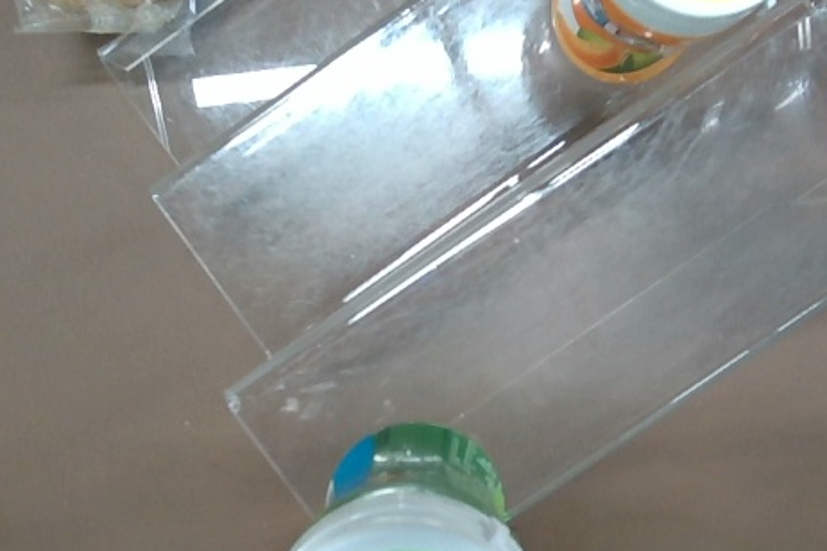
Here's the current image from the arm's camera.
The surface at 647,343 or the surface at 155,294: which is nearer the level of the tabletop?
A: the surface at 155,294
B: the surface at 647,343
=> A
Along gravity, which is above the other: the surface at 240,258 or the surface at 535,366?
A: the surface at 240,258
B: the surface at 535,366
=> B
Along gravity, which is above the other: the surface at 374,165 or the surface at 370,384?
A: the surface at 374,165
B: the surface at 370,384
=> B
